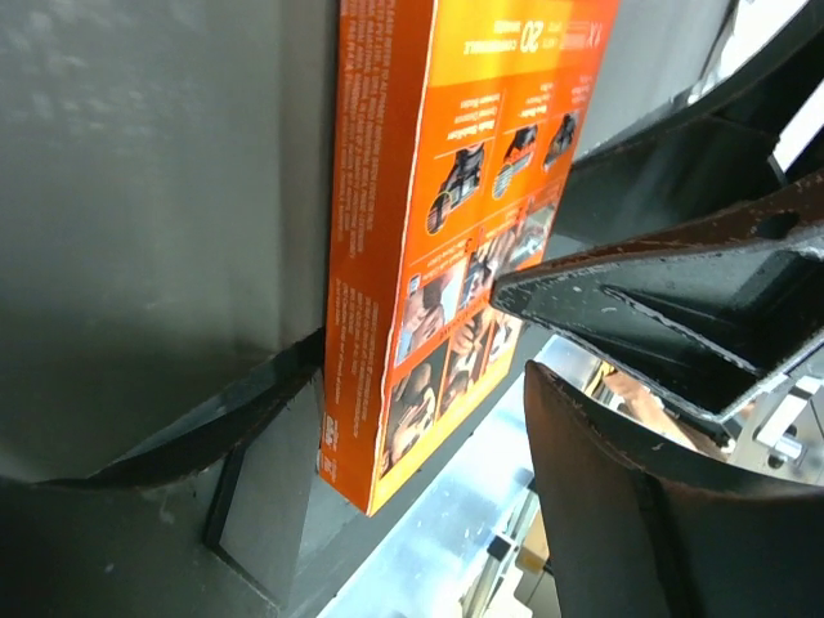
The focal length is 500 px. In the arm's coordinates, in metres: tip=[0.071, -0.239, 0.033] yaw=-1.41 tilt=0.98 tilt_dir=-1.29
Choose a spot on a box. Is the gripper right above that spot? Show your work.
Box: pixel (465, 93)
Going straight down, the gripper lands at: (421, 374)
Gap right in the image ~ 0.013 m
Gap up in the image ~ 0.079 m
Image right, in the arm's axes = (cos(yaw), sin(yaw)) = (cos(-1.41), sin(-1.41)) = (0.160, -0.987)
Image up, in the arm's axes = (-sin(yaw), cos(yaw)) = (0.987, 0.160)
Move = gap right * image right + gap up * image up = 0.013 * (0.160, -0.987) + 0.079 * (0.987, 0.160) = (0.080, 0.000) m
Goal = tip + move = (0.071, -0.239) + (0.080, 0.000) = (0.151, -0.239) m
Distance to move = sqrt(0.080**2 + 0.000**2) = 0.080 m
Lined up (within 0.02 m)? 0.080 >= 0.02, so no
